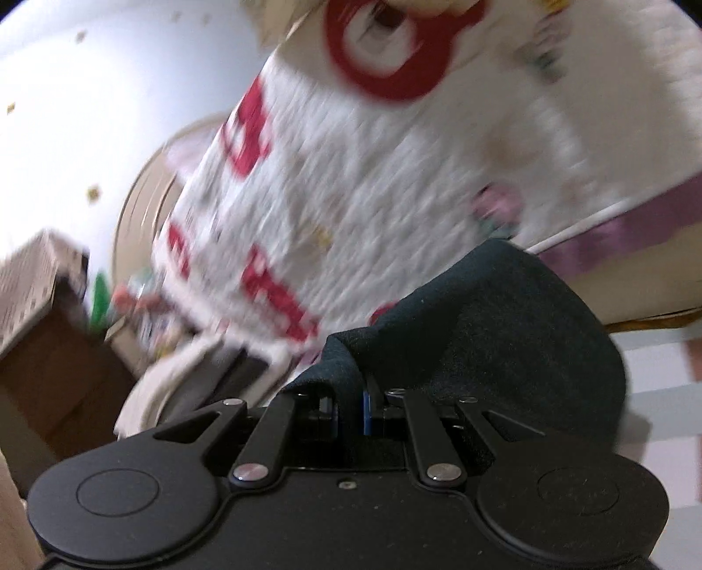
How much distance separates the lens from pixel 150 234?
1.319 m

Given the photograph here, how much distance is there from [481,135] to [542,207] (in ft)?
0.329

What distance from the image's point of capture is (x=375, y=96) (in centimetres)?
34.2

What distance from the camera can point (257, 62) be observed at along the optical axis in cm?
177.9

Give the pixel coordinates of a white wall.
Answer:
[88, 88]

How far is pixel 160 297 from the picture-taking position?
102.1cm

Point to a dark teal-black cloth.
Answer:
(482, 325)

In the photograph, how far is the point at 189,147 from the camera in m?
1.403

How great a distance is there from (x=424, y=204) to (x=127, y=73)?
2154 millimetres

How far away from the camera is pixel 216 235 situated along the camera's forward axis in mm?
740

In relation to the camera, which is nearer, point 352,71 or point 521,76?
point 521,76

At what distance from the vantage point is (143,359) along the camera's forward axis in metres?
1.033

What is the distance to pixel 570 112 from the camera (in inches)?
8.61

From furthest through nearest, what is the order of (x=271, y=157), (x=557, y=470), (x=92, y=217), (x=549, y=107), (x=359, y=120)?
(x=92, y=217), (x=271, y=157), (x=359, y=120), (x=549, y=107), (x=557, y=470)

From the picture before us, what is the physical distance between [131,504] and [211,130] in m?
1.927

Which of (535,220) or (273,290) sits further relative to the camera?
(273,290)

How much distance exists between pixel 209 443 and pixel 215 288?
0.907 meters

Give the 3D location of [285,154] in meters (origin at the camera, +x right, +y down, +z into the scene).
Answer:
(-0.098, -0.237, 0.479)

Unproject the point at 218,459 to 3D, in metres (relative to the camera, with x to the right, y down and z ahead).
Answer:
(-0.030, 0.036, 0.066)
